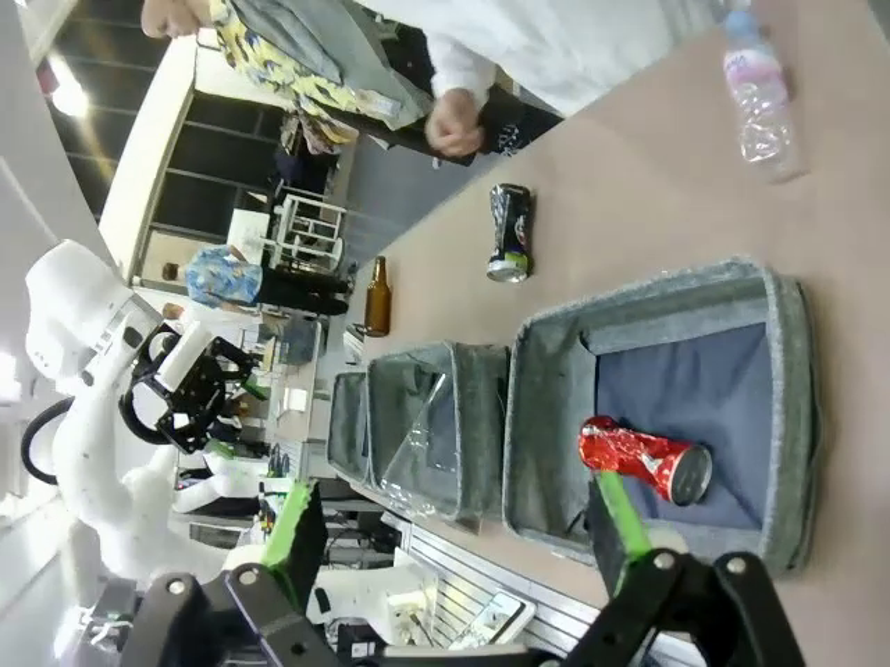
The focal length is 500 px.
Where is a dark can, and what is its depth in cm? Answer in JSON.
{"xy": [511, 229], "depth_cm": 64.7}
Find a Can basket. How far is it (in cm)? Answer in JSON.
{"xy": [793, 416], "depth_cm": 25.9}
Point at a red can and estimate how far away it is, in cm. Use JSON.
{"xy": [644, 459], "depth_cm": 38.5}
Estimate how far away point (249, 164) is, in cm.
513.9
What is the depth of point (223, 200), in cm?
502.8
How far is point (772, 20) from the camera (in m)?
0.333
